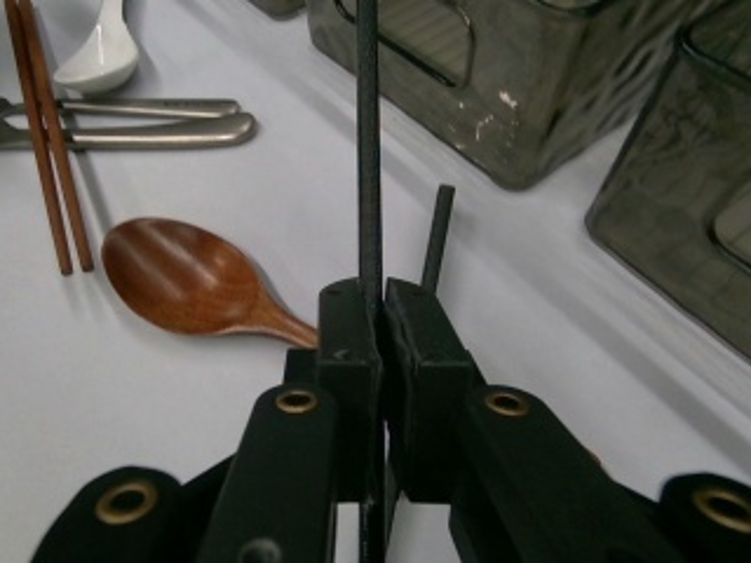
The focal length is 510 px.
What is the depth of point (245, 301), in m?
0.18
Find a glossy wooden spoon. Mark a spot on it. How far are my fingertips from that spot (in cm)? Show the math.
Where the fingertips would meet: pixel (361, 311), depth ≈ 11.2 cm
Glossy wooden spoon: pixel (184, 280), depth ≈ 18.4 cm
Ahead = object depth − fingertip depth = 18.4 − 11.2 = 7.2 cm
Right of the fingertips ≈ -5.8 cm
Down from the fingertips ≈ -0.7 cm
Straight-line distance = √(ahead² + right² + down²) = √(7.2² + (-5.8)² + (-0.7)²) = 9.3 cm
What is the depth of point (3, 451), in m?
0.17
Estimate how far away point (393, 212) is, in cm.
20.9
